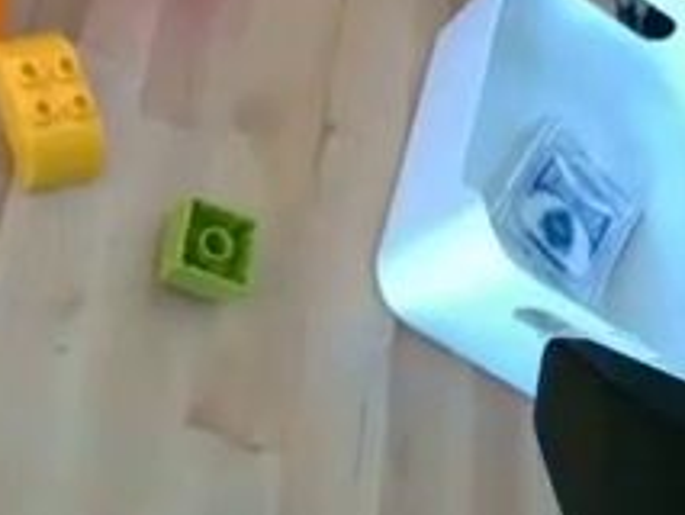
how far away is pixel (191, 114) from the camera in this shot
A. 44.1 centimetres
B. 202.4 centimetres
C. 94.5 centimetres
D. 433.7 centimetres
A
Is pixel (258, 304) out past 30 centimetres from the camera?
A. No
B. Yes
B
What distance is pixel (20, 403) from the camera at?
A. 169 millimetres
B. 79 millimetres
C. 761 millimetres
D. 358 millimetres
D
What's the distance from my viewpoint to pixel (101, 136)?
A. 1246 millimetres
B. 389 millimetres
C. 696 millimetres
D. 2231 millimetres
B
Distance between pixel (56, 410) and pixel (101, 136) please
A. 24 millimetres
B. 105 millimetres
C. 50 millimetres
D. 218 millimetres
B
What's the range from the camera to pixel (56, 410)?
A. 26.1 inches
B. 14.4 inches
B
